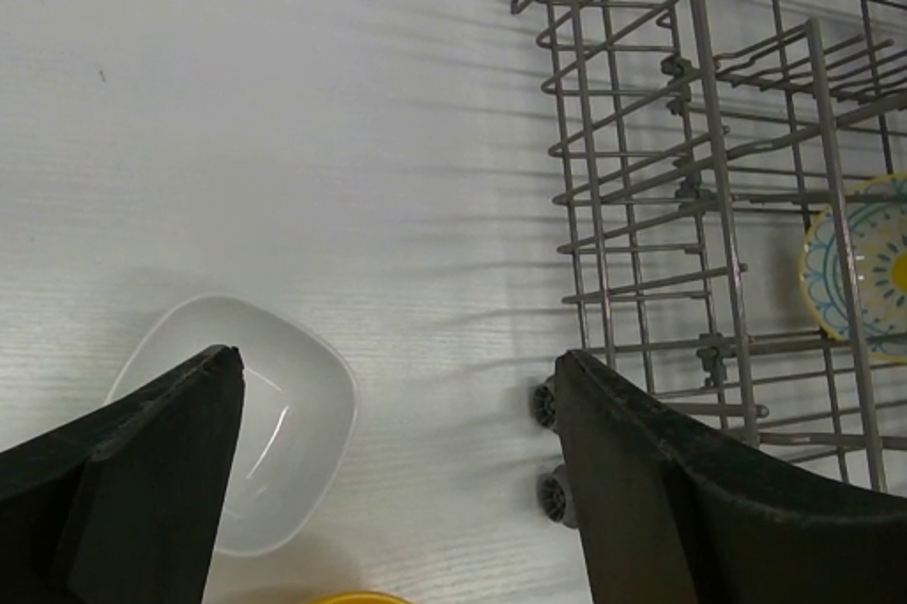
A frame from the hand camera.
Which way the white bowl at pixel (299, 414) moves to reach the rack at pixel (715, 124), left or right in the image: right.
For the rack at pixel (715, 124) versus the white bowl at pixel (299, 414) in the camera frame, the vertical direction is up.
